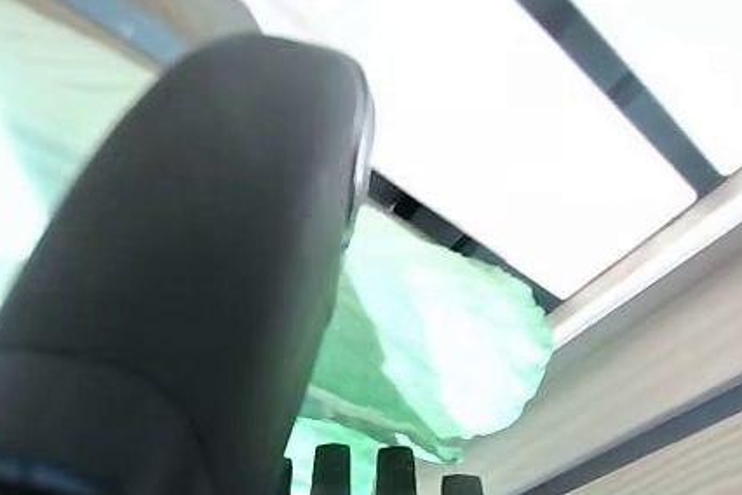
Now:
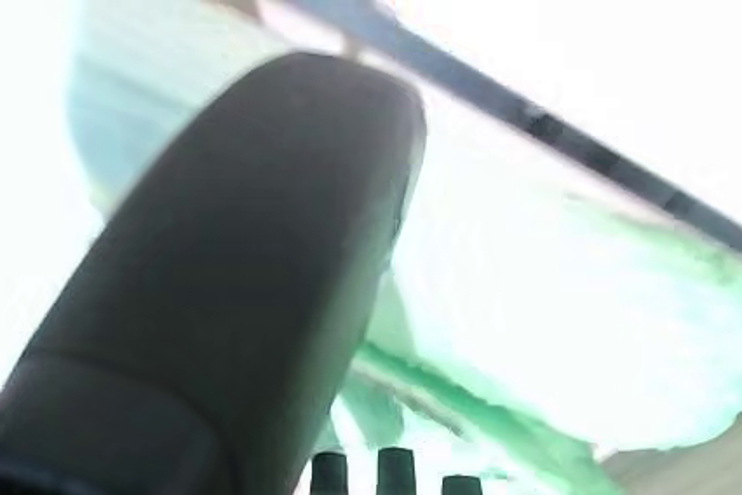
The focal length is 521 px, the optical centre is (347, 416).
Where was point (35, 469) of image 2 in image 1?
on the gripper
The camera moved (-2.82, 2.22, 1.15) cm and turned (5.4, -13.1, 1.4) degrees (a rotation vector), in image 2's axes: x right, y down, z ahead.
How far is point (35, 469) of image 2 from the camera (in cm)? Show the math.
In image 1: it moves with the camera, so can't triangulate
Depth ≈ 5.2 cm
